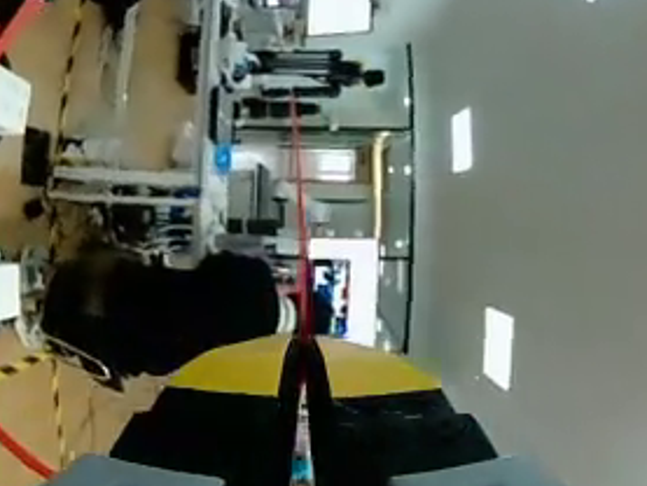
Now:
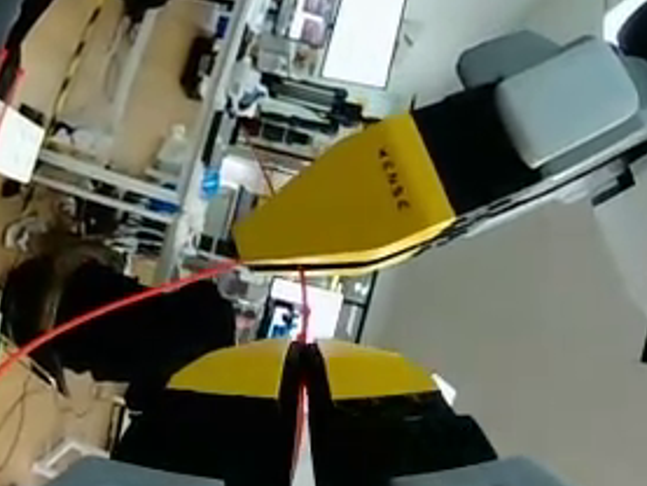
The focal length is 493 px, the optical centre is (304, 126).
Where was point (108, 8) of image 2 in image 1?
[88, 20]
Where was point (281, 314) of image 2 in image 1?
[322, 273]
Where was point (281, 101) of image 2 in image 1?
[279, 75]
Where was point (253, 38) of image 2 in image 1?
[232, 13]
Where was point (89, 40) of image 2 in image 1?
[77, 55]
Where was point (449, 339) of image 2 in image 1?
[497, 267]
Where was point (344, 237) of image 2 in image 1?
out of view
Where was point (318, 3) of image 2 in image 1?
out of view
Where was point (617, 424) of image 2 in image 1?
out of view
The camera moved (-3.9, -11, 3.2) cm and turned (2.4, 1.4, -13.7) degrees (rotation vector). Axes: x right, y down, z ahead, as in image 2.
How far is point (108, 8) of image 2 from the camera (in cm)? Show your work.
Match in image 1: (88, 20)
Lens distortion: too large to triangulate
Estimated depth ~ 228.2 cm
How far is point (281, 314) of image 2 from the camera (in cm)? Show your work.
Match in image 1: (322, 273)
Lens distortion: too large to triangulate
Estimated depth ~ 220.8 cm
